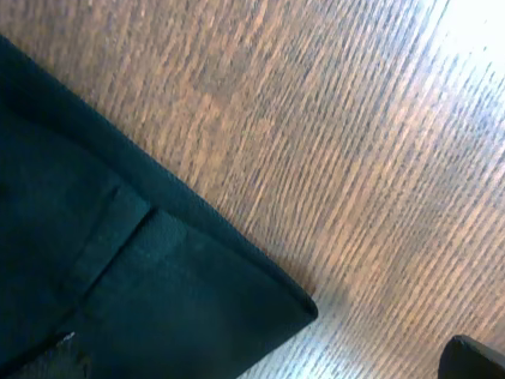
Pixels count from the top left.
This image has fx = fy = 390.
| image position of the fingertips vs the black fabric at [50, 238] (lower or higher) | lower |
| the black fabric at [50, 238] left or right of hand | left |
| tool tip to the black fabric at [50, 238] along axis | 3.3 cm |
